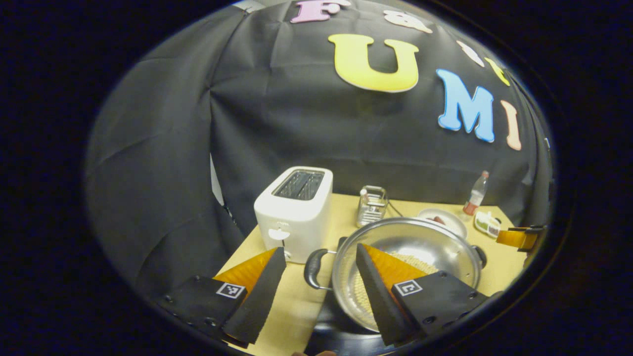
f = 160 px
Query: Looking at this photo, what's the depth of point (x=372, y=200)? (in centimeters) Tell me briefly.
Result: The z-distance from the camera to point (x=372, y=200) is 48.8 centimeters.
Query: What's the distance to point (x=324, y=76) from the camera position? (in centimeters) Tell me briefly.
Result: The camera is separated from point (x=324, y=76) by 43.0 centimeters.
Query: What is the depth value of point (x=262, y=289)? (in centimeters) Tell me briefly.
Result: Point (x=262, y=289) sits 7.9 centimeters from the camera.
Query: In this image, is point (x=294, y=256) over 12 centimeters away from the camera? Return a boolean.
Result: True
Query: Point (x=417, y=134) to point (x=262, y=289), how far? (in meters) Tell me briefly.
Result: A straight line from point (x=417, y=134) to point (x=262, y=289) would be 0.618 meters long.
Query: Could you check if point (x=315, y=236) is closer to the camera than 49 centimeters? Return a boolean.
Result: True
